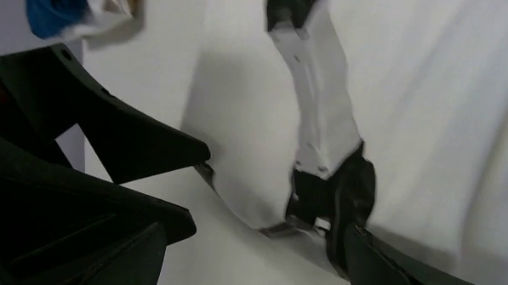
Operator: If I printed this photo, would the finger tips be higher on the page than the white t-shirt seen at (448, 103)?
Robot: No.
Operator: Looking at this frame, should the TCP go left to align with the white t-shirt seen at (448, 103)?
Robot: No
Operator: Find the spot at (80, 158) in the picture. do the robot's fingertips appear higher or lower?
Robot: In the picture, the robot's fingertips appear lower than the spot at (80, 158).
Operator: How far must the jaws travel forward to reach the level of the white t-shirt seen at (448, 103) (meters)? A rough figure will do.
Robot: Still 0.06 m.
